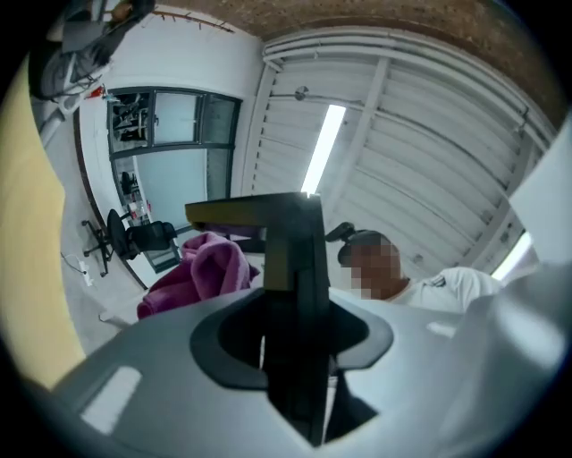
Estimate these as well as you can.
Q: Okay, the spot at pixel (284, 150) versus the spot at pixel (357, 173): which one's closer to the camera?
A: The spot at pixel (357, 173)
Q: The spot at pixel (290, 136) vs the spot at pixel (395, 178), which is nearer the lens?
A: The spot at pixel (395, 178)
Q: Between the spot at pixel (343, 146) and the spot at pixel (175, 161), which is further from where the shot was taken?
A: The spot at pixel (175, 161)
Q: Depth estimate for the spot at pixel (257, 146), please.
A: 2.42 meters
Q: How far is the spot at pixel (395, 178) away from the spot at pixel (290, 136)?
A: 1.63 meters
